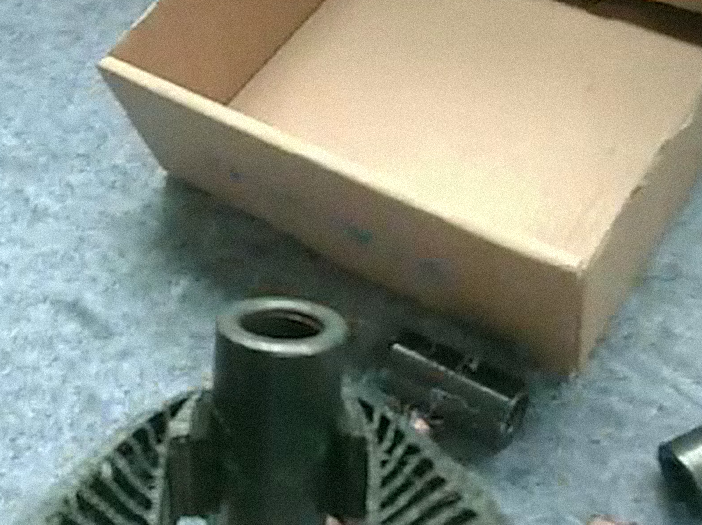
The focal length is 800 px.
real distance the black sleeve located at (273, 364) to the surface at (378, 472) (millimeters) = 20
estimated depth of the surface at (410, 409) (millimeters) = 208
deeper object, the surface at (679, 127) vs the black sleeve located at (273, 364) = surface at (679, 127)
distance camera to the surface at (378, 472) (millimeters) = 105
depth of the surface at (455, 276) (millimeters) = 200
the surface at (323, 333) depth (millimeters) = 109
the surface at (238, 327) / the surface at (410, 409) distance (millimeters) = 109
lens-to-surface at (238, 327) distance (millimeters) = 107
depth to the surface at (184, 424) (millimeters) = 112
